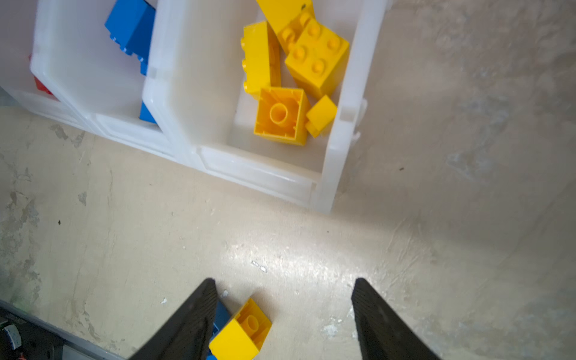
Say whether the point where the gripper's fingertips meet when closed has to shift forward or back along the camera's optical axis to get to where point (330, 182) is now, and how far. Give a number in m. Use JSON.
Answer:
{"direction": "forward", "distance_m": 0.023}

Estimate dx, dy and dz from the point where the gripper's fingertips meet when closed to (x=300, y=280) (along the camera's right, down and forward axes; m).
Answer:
(0.015, 0.037, 0.090)

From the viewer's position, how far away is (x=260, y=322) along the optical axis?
0.609ft

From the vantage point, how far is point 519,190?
140 mm

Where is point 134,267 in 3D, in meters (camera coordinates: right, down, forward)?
(-0.179, 0.100, 0.240)

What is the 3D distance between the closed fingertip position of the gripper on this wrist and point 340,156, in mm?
67

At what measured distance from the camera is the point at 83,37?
171 mm

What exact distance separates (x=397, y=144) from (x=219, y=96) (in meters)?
0.148

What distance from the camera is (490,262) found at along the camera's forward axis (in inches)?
5.72

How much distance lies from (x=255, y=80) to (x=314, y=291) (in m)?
0.173

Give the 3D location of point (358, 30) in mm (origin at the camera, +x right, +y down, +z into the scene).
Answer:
(34, -63, 93)

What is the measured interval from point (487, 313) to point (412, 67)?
17.9cm

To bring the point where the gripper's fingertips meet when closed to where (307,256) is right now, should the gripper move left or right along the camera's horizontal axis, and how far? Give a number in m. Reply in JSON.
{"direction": "right", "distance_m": 0.022}

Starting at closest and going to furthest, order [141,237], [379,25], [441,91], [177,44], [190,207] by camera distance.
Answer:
[379,25]
[177,44]
[441,91]
[190,207]
[141,237]

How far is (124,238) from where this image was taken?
0.244m

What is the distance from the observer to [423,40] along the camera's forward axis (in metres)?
0.154

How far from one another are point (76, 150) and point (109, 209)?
0.301 ft

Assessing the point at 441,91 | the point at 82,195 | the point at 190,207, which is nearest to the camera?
the point at 441,91

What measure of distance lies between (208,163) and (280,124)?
0.217 feet

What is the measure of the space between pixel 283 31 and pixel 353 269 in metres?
0.185

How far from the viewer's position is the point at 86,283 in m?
0.265

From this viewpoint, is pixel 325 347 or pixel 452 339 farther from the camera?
pixel 325 347

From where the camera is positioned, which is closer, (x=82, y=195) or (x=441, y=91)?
(x=441, y=91)

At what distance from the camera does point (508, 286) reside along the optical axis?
0.143 meters

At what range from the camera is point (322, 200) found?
0.134 m

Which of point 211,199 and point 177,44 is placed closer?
point 177,44

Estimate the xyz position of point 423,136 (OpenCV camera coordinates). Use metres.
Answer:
(0.106, -0.029, 0.155)
